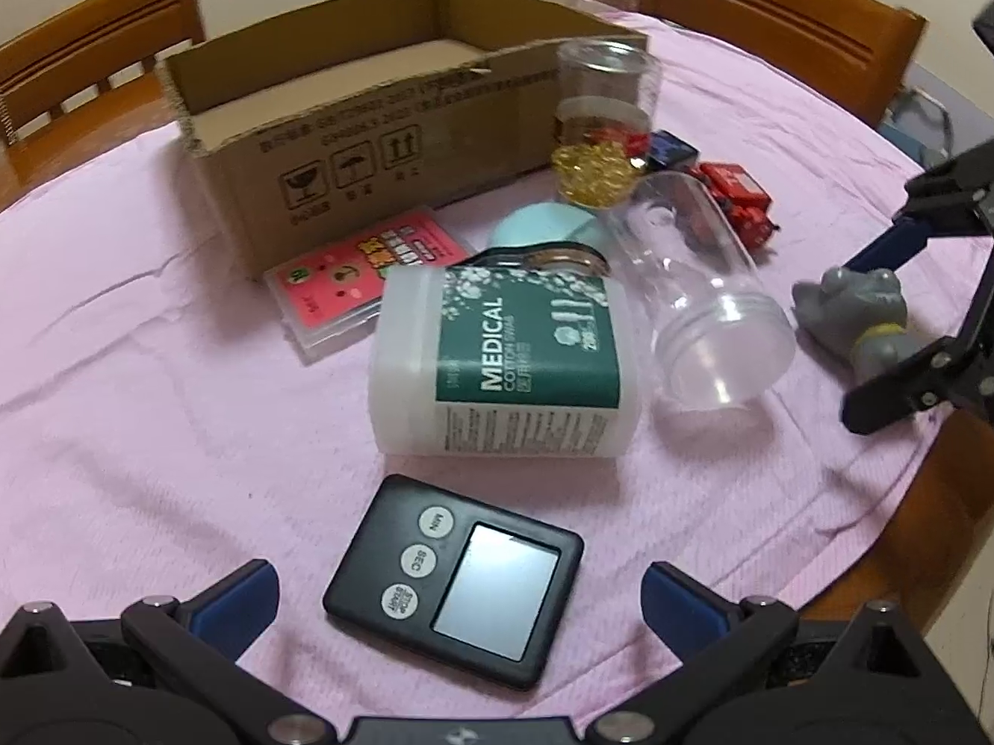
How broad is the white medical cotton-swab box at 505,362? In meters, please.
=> 0.082 meters
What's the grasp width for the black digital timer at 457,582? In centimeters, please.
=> 6.7 centimeters
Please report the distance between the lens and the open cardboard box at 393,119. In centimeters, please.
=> 21.2 centimeters
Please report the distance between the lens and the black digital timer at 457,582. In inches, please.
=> 6.3 inches
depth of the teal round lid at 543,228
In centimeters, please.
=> 22.5 centimeters
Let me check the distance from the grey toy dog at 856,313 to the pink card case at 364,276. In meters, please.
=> 0.213 meters
